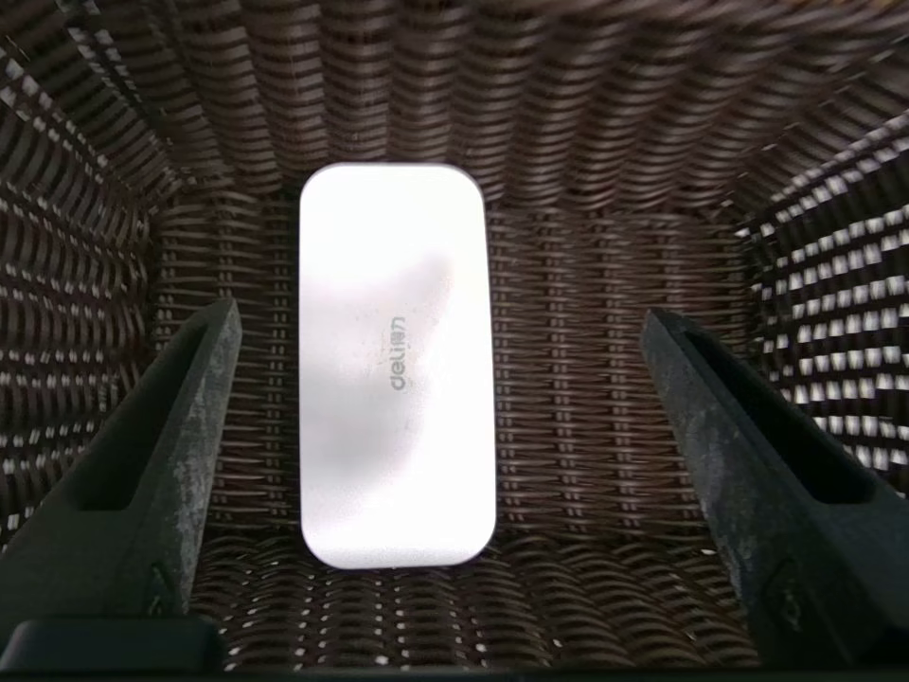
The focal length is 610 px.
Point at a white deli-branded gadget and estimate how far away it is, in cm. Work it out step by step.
Pixel: (396, 380)
Edge pixels: (395, 163), (398, 566)
Apparent size = √((398 − 395)² + (566 − 163)²) = 403 px
True size ≈ 13.2 cm
Distance = focal length × true size ÷ apparent size = 610 × 13.2 ÷ 403 = 20.0 cm
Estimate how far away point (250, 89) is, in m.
0.183
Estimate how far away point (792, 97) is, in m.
0.181
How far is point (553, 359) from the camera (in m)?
0.232
